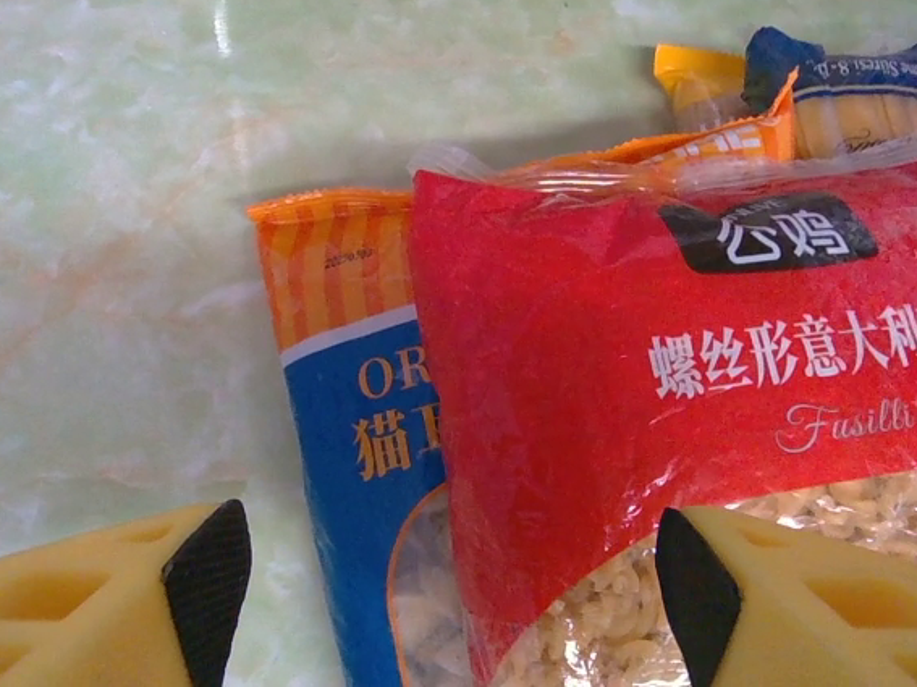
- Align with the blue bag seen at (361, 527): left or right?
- Left, no doubt.
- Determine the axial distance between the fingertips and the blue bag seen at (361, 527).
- Something like 4 centimeters.
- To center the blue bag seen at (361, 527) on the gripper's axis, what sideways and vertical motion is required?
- It's 2 centimeters to the left and 6 centimeters down.
